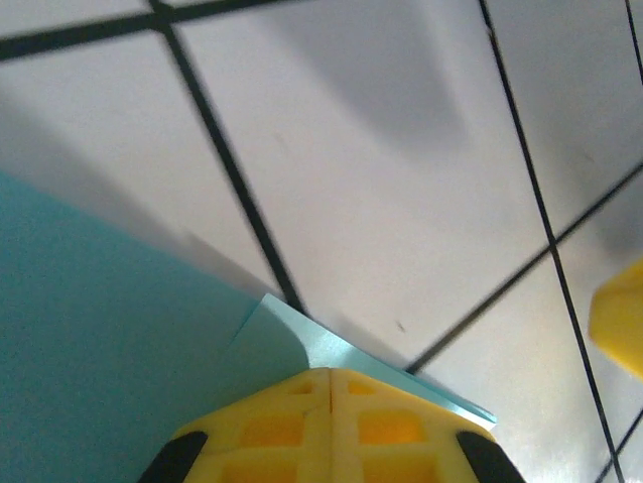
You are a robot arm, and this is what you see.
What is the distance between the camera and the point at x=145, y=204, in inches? Maybe 3.0 inches.
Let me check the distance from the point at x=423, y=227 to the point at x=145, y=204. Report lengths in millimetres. Somewhere around 73 millimetres.
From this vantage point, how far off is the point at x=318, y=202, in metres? It's roughly 0.096 metres from the lens.
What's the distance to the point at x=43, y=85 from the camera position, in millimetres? Roughly 68 millimetres from the viewpoint.
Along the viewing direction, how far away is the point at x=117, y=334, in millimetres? 74 millimetres from the camera.
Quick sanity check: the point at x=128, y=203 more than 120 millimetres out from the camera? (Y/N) N
